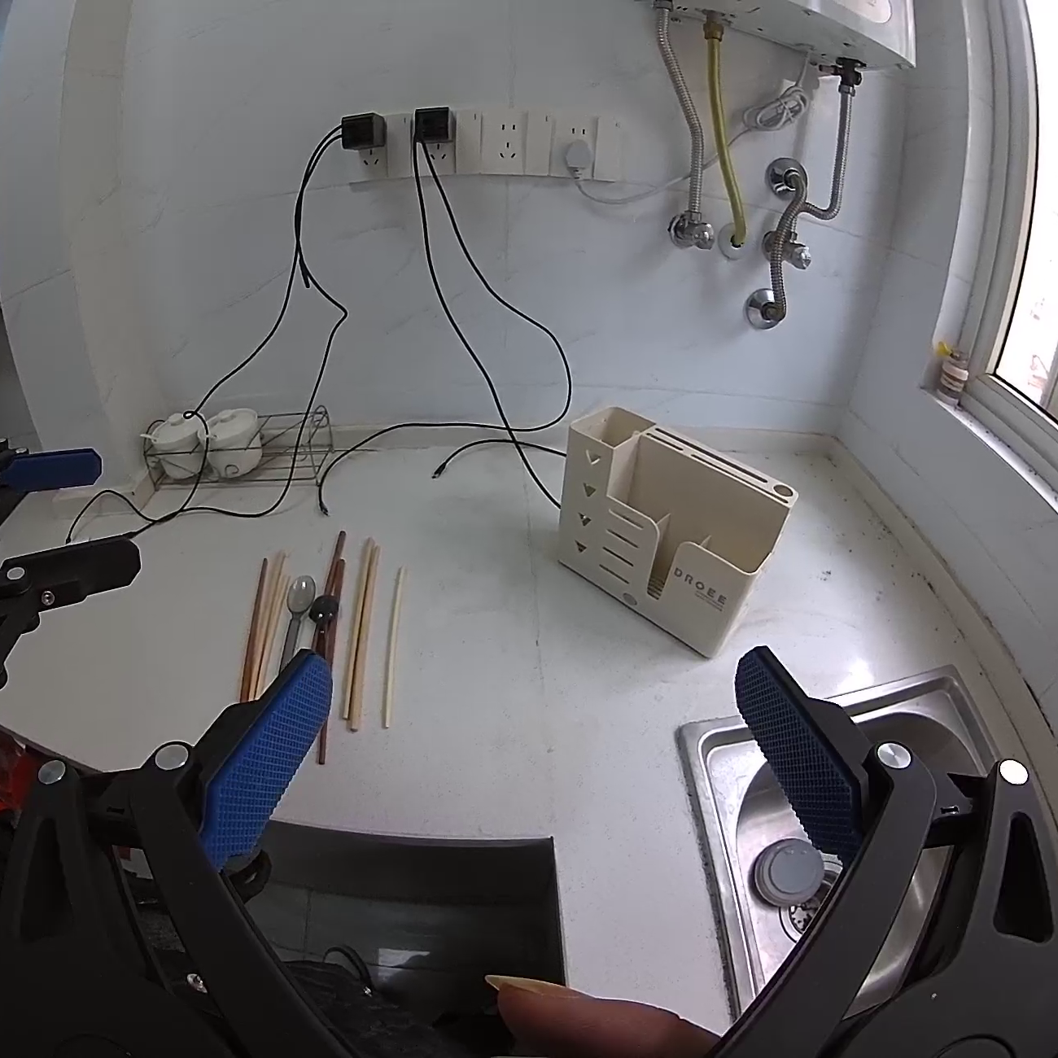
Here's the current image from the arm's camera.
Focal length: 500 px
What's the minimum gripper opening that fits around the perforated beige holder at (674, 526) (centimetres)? The perforated beige holder at (674, 526) measures 20.7 centimetres across.
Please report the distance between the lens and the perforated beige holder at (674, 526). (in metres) The perforated beige holder at (674, 526) has a depth from the camera of 0.474 metres.
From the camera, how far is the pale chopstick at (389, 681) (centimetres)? The pale chopstick at (389, 681) appears at a camera distance of 42.4 centimetres.
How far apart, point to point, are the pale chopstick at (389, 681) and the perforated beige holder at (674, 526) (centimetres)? The distance from the pale chopstick at (389, 681) to the perforated beige holder at (674, 526) is 30.6 centimetres.
